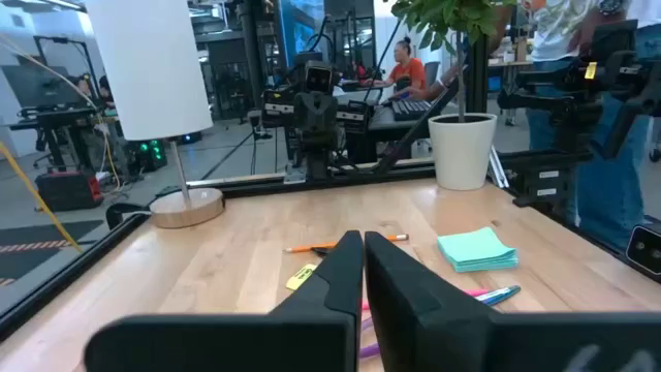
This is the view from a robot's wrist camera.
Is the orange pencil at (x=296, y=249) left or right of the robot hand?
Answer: Left!
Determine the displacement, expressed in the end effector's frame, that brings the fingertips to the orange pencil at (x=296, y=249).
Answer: 6.6 cm left, 19.9 cm down, 34.2 cm forward.
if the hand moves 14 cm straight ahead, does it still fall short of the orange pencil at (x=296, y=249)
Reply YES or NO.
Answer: YES.
